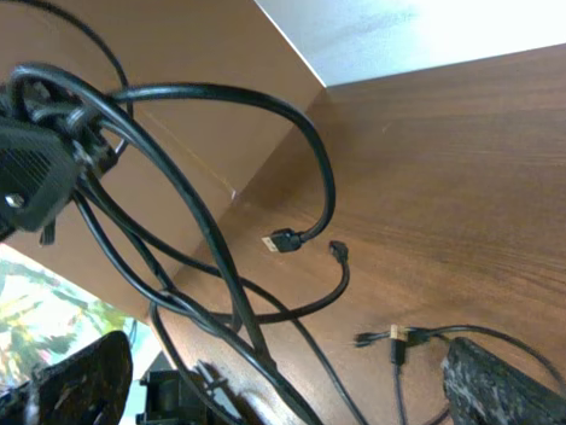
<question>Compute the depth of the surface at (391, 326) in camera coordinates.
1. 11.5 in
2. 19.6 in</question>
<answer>2. 19.6 in</answer>
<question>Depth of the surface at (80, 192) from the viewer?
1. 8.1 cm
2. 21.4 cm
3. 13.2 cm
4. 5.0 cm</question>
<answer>2. 21.4 cm</answer>
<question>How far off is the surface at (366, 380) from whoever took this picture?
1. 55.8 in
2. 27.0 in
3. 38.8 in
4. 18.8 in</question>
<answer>4. 18.8 in</answer>
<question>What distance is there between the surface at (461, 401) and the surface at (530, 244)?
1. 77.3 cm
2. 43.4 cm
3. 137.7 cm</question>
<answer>2. 43.4 cm</answer>
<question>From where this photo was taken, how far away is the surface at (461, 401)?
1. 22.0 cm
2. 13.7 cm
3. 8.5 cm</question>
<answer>3. 8.5 cm</answer>
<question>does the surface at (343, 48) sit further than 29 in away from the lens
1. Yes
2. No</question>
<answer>1. Yes</answer>
